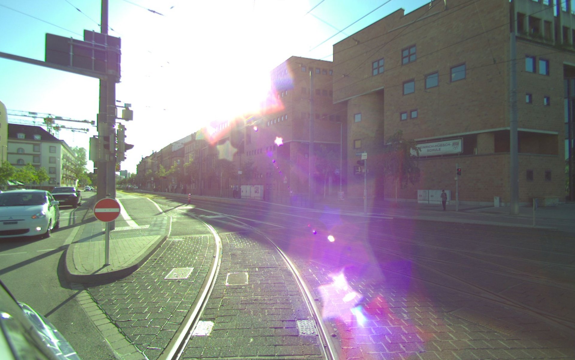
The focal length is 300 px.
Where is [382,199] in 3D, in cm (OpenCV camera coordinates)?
(1170, 238, 3527)

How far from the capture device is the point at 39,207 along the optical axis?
947 cm

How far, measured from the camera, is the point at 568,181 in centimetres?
2738

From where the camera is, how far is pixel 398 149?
27017mm

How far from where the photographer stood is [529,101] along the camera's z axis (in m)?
26.0

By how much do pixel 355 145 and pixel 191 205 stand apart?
23623 mm

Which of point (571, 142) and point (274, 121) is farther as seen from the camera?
point (274, 121)

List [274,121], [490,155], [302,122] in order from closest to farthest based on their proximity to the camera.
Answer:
[490,155] < [302,122] < [274,121]

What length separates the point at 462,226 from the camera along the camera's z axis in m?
11.4

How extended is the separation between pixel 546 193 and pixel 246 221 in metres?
28.4

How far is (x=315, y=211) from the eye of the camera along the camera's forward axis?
18.2 metres

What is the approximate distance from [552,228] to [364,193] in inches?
1077

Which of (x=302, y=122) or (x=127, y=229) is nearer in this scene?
(x=127, y=229)

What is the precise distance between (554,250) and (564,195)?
1093 inches

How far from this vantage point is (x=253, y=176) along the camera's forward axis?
53.1 metres

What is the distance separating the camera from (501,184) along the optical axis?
25350 millimetres

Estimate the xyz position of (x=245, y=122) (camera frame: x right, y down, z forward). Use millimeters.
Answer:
(-7690, -11125, 60827)

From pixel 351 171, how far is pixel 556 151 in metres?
20.0

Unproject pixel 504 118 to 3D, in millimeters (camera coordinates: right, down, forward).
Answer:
(18705, -4939, 25274)

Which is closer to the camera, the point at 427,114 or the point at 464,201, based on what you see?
the point at 464,201

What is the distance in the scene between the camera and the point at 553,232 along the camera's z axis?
9770 mm

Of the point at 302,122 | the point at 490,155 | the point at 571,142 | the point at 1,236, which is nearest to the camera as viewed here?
the point at 1,236

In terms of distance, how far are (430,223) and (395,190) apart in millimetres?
22423
